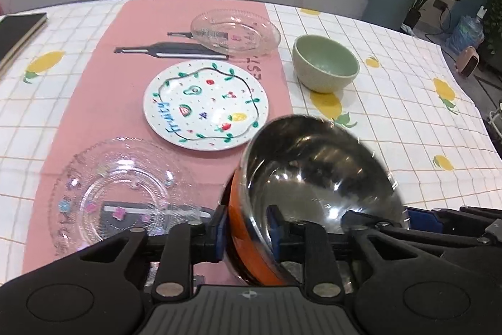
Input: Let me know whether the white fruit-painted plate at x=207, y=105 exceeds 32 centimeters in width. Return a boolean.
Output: false
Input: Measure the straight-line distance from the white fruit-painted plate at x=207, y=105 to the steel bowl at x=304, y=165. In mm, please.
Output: 168
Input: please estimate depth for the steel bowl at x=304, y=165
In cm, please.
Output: 19.2
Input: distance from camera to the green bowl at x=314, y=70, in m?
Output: 0.324
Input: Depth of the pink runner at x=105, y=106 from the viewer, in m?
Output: 0.296
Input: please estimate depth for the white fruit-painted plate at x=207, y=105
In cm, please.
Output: 31.8
